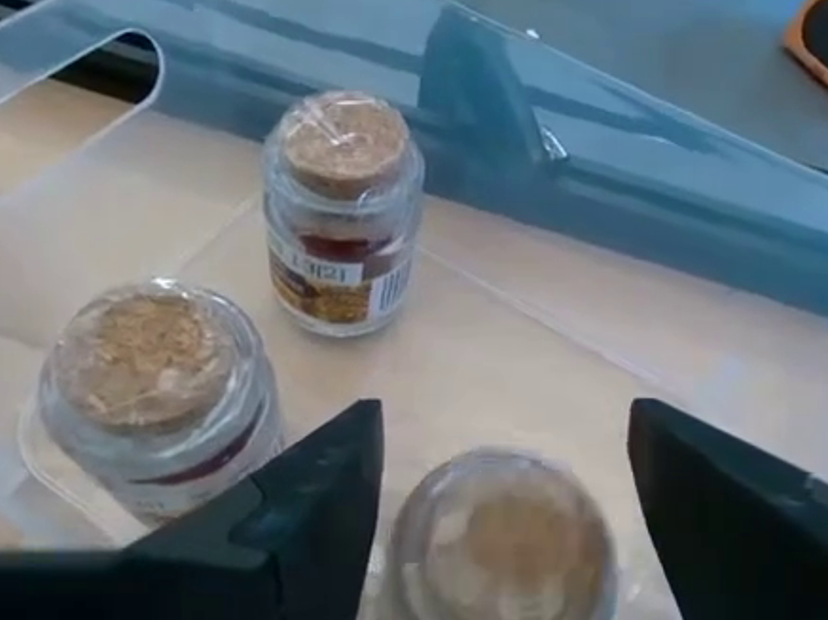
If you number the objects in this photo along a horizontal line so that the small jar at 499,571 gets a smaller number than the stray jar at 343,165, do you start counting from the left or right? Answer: right
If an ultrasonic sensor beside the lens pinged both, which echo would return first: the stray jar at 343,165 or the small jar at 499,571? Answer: the small jar
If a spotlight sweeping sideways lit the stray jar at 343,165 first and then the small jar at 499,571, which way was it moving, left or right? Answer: right
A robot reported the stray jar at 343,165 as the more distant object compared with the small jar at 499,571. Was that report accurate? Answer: yes
